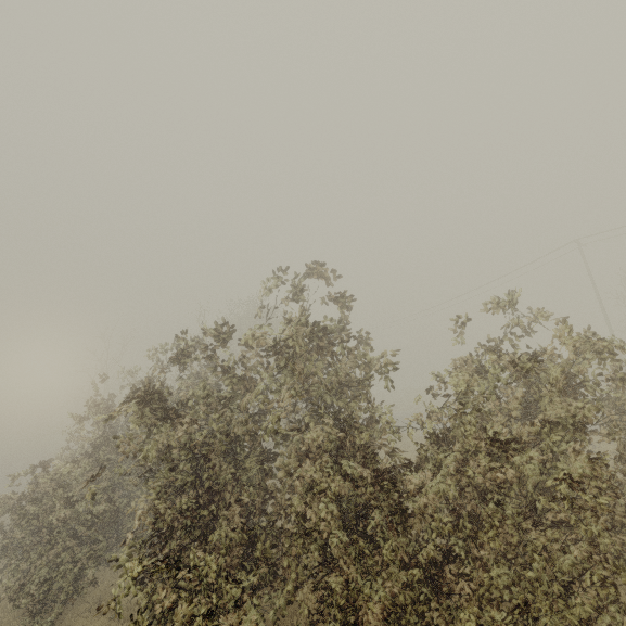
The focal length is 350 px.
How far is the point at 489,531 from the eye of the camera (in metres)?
4.95

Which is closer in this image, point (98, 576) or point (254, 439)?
point (254, 439)

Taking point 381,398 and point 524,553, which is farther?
point 381,398

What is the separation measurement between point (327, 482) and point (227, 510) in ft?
8.70

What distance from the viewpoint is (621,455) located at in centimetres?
561

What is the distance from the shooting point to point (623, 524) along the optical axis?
5.34 m

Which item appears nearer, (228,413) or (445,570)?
(445,570)

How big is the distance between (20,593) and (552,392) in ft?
44.2

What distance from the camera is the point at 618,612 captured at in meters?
4.17

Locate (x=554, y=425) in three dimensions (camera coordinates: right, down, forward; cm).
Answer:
(357, 169, 506)

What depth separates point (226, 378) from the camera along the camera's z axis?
7509 millimetres

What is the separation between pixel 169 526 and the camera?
19.3ft

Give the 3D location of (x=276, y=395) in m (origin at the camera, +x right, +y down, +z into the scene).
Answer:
(-0.72, 1.65, 6.83)

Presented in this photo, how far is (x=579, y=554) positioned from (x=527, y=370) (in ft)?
7.86

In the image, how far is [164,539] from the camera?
6459 mm

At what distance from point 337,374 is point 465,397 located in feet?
8.25

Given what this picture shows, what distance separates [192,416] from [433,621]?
5177 mm

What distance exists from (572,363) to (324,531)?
522 centimetres

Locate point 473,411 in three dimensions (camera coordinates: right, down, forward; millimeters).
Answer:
(2328, 1461, 4994)

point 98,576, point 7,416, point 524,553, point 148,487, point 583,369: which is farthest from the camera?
point 7,416

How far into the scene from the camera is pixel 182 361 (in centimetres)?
776

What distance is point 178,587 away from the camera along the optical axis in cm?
585

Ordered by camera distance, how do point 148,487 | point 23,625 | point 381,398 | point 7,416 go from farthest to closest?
point 7,416, point 381,398, point 23,625, point 148,487
